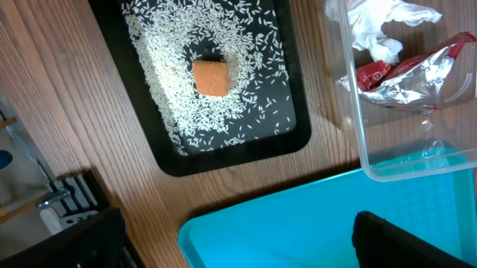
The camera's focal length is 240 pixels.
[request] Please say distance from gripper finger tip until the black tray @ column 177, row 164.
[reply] About 23.5 cm straight-line.
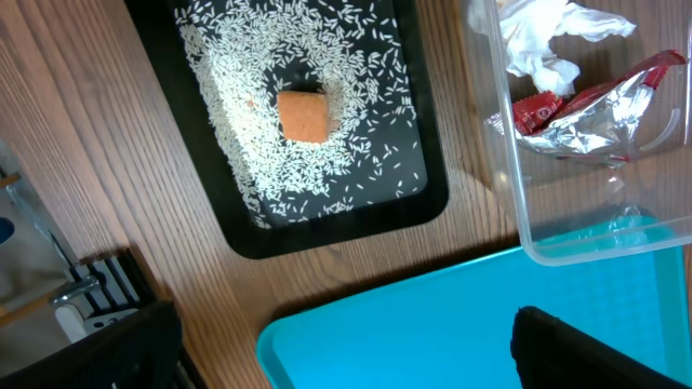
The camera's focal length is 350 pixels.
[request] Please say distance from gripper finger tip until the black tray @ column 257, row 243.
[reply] About 23.3 cm straight-line.
